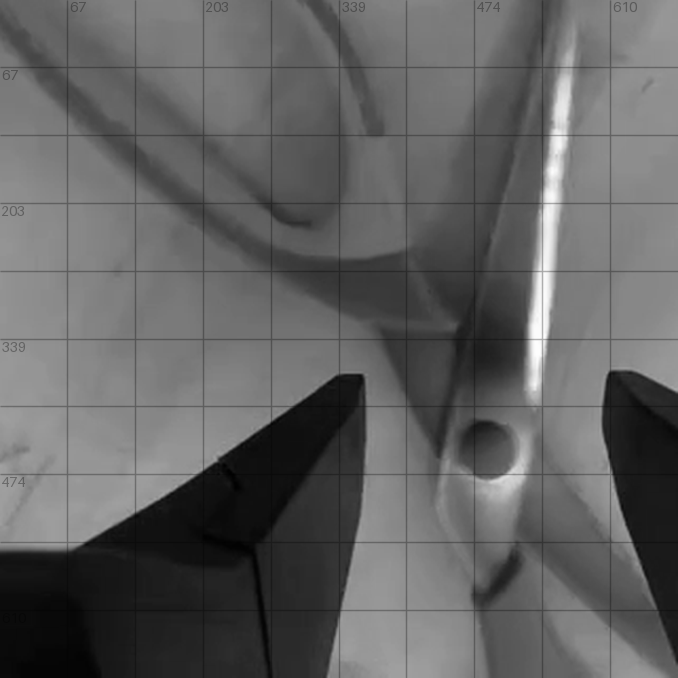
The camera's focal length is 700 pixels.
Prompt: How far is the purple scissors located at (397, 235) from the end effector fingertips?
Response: 0.033 metres.

